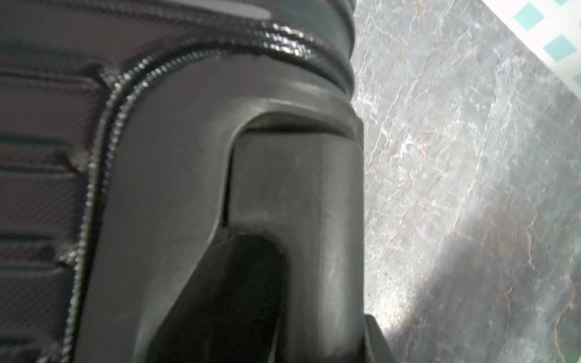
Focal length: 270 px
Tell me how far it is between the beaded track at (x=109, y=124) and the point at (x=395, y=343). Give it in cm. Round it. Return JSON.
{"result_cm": 30}
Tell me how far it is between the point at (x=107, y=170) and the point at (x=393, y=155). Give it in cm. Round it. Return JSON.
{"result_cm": 28}
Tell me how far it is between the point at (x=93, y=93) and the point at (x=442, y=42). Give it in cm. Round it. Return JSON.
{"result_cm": 37}
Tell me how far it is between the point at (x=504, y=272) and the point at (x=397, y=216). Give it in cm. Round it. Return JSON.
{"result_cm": 14}
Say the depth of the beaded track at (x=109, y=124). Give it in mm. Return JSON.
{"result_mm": 70}
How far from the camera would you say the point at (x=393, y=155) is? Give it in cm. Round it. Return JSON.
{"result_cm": 29}
